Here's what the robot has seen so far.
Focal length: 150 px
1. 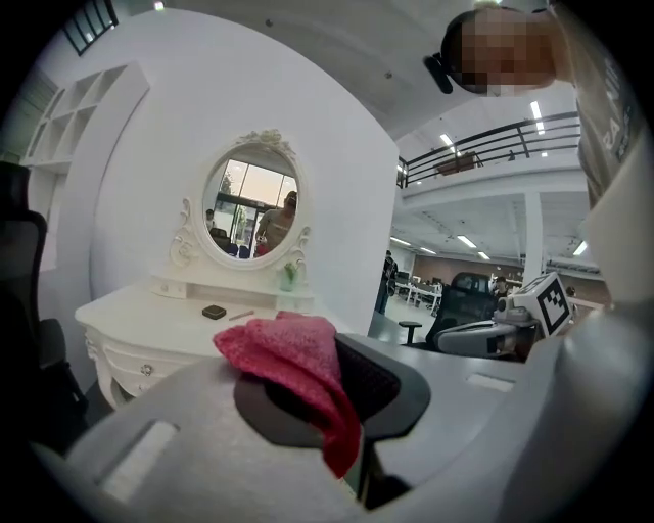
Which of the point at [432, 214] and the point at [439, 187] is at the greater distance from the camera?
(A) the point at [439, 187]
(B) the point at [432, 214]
B
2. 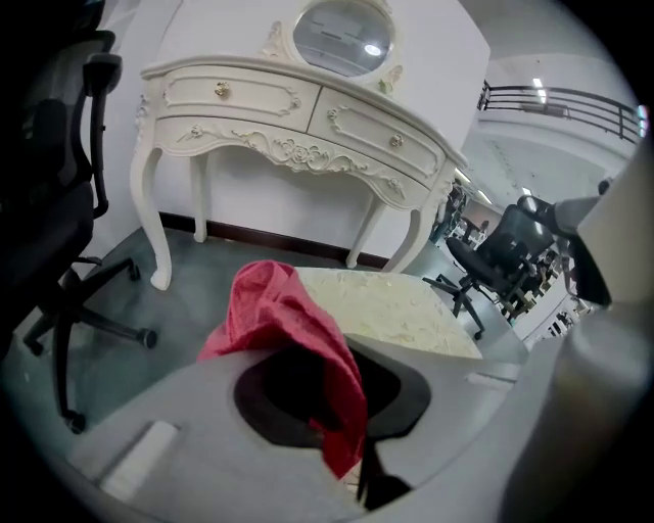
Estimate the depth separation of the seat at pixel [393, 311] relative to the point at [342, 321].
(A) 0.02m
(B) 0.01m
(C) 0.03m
C
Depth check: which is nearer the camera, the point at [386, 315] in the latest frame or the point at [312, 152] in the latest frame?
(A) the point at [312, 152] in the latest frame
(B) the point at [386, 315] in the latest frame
B
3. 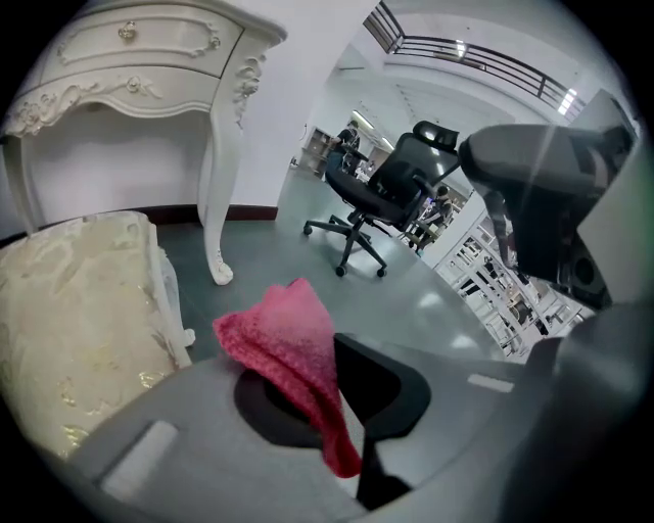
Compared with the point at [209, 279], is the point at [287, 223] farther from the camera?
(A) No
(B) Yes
B
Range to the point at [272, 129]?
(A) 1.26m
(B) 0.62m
B
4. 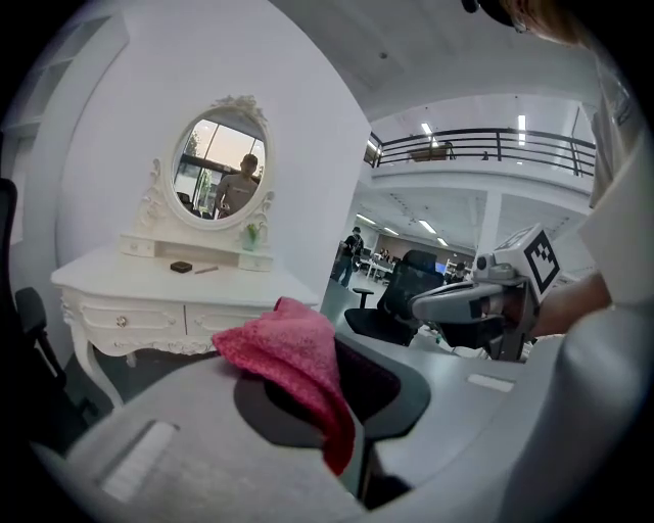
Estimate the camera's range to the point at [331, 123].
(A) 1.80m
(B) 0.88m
B
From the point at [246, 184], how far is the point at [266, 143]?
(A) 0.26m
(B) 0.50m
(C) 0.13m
A
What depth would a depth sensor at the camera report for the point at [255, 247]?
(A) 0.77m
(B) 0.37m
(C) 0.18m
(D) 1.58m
A
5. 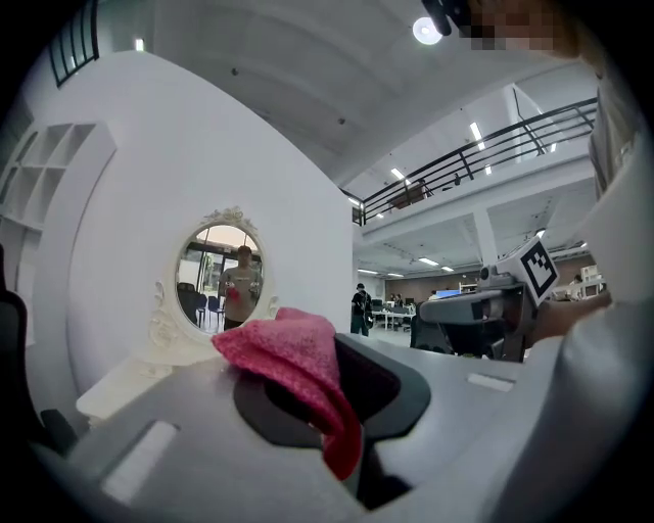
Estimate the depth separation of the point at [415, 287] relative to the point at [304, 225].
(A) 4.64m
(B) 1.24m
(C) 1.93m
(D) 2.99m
A
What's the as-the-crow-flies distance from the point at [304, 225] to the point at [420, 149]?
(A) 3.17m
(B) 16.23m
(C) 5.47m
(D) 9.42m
C
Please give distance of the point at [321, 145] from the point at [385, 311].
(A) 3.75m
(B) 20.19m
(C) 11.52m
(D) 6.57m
D
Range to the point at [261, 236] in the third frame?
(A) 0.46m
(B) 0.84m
B
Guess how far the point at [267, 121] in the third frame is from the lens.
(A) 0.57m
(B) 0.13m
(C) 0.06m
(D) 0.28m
A
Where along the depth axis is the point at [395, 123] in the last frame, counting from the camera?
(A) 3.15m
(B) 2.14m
A
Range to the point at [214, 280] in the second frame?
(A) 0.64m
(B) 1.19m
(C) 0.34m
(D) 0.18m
A
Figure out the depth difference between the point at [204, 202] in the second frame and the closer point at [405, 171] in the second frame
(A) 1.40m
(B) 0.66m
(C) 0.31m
C
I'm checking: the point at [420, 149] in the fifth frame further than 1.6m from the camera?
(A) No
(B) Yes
B
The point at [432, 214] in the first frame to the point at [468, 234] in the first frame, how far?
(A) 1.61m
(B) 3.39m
A
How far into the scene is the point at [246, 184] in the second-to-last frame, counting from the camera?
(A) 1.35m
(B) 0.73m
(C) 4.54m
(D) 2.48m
B
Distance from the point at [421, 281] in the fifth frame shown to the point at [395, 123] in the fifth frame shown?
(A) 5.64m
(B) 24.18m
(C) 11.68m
A
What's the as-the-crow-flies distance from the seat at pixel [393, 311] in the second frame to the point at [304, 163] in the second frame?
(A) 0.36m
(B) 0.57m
A
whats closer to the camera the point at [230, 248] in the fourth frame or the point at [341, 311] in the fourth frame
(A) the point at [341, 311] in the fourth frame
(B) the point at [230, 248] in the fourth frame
B
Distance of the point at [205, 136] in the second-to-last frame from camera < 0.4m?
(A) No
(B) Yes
A
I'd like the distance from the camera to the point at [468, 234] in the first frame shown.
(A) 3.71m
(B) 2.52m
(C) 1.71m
A
